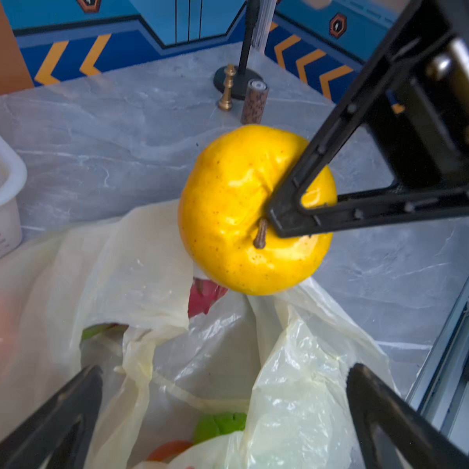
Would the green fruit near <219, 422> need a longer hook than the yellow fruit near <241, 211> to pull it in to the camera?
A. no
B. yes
B.

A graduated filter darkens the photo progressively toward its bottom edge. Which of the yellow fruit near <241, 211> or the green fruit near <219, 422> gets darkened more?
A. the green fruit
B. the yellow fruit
A.

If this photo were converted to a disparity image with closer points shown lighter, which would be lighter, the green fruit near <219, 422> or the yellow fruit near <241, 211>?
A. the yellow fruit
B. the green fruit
A.

